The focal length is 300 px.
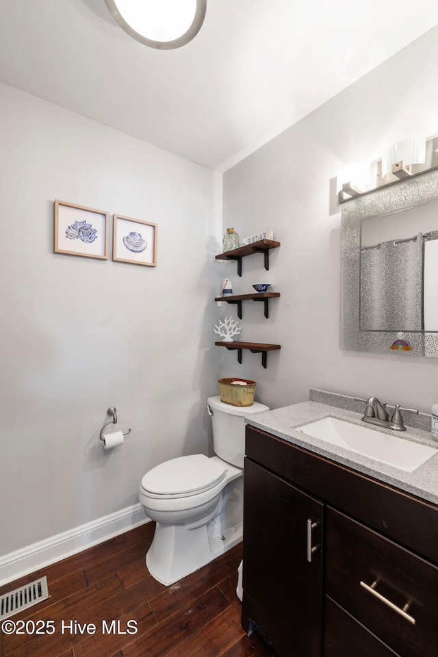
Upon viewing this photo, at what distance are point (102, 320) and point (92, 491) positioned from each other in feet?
3.26

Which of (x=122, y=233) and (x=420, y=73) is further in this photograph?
(x=122, y=233)

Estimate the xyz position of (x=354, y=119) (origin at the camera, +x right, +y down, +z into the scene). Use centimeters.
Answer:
(65, -100, 142)

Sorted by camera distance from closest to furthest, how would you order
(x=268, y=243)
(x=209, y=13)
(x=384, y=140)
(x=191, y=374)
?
(x=209, y=13) < (x=384, y=140) < (x=268, y=243) < (x=191, y=374)

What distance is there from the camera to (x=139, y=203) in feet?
6.11

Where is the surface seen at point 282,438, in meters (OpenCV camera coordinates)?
(0.23, 0.41, 1.09)

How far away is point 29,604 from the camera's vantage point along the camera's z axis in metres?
1.33

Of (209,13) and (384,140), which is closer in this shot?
(209,13)

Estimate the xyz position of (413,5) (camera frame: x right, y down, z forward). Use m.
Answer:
(0.71, -1.18, 1.08)

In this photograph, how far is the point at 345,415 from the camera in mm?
1340

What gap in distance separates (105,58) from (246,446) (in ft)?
5.90

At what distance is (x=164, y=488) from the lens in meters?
1.44

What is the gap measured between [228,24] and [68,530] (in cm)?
251

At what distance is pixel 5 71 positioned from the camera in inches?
54.1

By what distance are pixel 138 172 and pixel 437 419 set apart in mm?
1992

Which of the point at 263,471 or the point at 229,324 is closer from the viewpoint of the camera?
the point at 263,471

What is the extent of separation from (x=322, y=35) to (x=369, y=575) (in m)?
1.90

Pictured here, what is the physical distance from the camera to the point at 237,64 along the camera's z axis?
1.33 metres

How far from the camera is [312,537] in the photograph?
3.09 feet

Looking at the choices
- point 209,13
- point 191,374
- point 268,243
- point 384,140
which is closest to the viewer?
point 209,13

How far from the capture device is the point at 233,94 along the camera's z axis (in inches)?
58.8

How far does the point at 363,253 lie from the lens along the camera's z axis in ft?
4.48

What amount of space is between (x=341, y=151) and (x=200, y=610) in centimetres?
224
